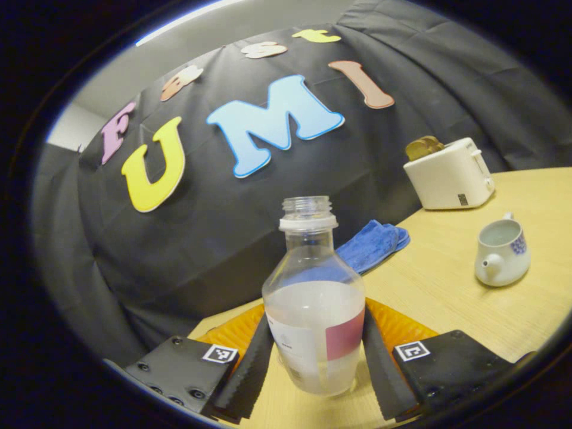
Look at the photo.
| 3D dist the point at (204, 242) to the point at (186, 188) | 0.204 m |
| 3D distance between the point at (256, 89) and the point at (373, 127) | 0.429 m |
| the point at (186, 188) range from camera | 0.554 m |
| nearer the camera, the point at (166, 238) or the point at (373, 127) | The point at (373, 127) |
